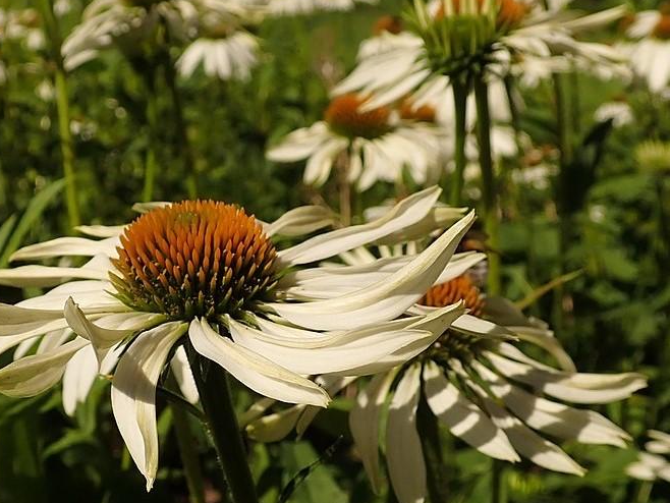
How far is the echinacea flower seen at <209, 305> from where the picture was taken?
Its depth is about 0.310 meters.
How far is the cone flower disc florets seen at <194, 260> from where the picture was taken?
Its depth is about 0.309 meters.
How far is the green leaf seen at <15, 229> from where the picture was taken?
Its depth is about 0.441 meters.
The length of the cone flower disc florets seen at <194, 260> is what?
My estimate is 0.035 meters.
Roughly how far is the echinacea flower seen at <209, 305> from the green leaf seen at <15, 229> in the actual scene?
Just about 0.144 meters.
